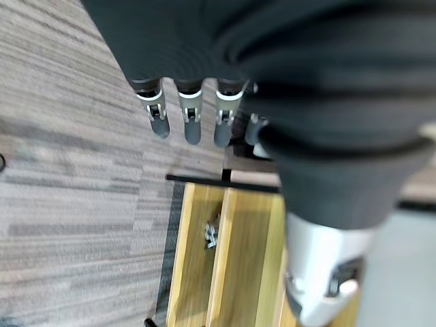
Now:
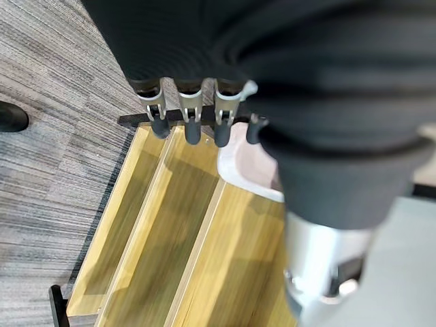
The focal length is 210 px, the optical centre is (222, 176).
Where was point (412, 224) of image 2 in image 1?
[423, 234]
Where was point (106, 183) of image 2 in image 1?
[166, 229]
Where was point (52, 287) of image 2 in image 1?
[146, 320]
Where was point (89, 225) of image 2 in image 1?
[161, 265]
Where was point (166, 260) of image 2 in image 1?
[238, 286]
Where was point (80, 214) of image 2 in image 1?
[154, 259]
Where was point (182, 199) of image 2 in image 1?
[241, 238]
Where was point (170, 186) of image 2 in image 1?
[232, 232]
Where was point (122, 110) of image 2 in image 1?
[167, 169]
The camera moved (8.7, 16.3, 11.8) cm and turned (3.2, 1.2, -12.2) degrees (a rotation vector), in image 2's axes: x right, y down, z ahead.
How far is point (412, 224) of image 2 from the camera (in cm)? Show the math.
In image 1: (423, 234)
Lens distortion: small
With the camera's turn undone = (423, 234) rotated by (-3.2, -1.2, 12.2) degrees = (401, 287)
Shift in y = 287 - 224 = 63 px
Pixels from centre = 287 - 176 = 111 px
Depth = (focal length · move down - pixels from centre · move ahead) / shift = (210 · 16.3 - 111 · 11.8) / 63 = (3423 - 1309.8) / 63 = 2113.2 / 63 = 33.5 cm
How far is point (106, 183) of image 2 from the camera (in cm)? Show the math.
In image 1: (166, 229)
Lens distortion: small
With the camera's turn undone = (166, 229) rotated by (-3.2, -1.2, 12.2) degrees = (149, 228)
Shift in y = 228 - 183 = 45 px
Pixels from centre = 228 - 176 = 52 px
Depth = (focal length · move down - pixels from centre · move ahead) / shift = (210 · 16.3 - 52 · 11.8) / 45 = (3423 - 613.6) / 45 = 2809.4 / 45 = 62.4 cm
